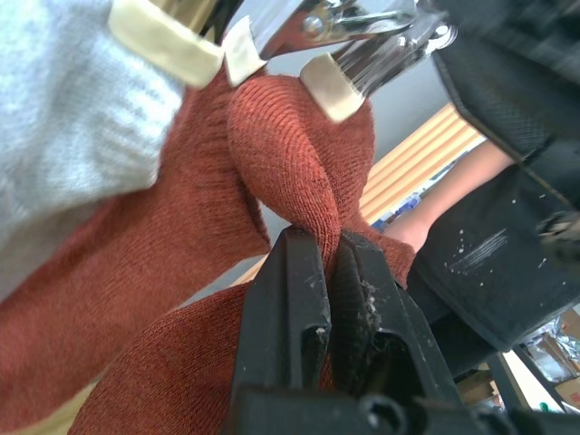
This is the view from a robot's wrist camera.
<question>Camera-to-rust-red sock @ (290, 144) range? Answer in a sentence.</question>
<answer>The estimated depth of the rust-red sock @ (290, 144) from the camera is 89mm.</answer>
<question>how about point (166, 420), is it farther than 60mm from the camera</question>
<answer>Yes.</answer>
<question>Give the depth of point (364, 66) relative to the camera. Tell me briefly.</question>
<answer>The scene depth at point (364, 66) is 106mm.</answer>
